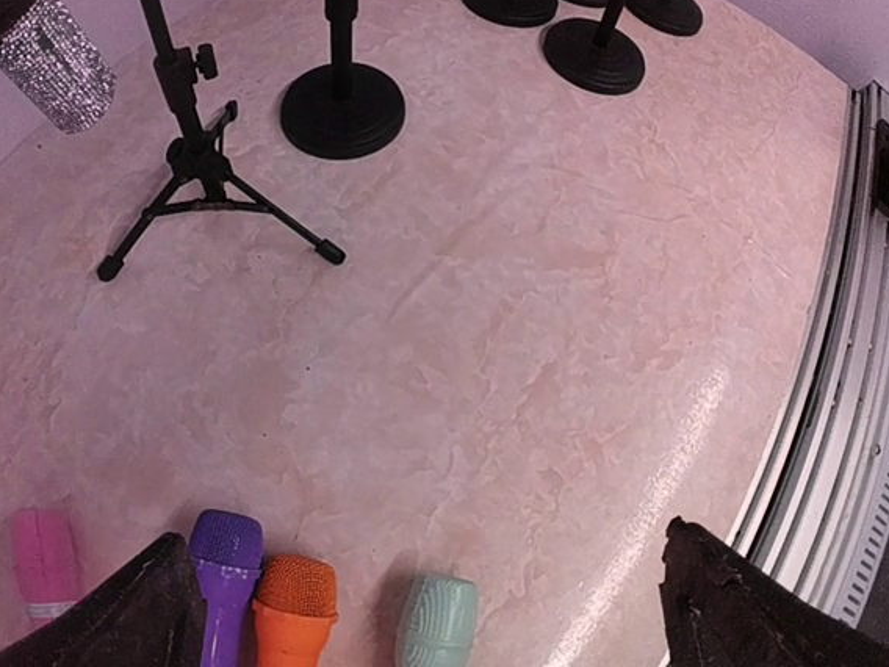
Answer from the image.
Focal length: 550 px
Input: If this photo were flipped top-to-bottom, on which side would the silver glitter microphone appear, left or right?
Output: left
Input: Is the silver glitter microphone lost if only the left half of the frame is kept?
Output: no
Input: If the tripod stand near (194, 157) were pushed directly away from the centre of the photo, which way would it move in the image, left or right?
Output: left
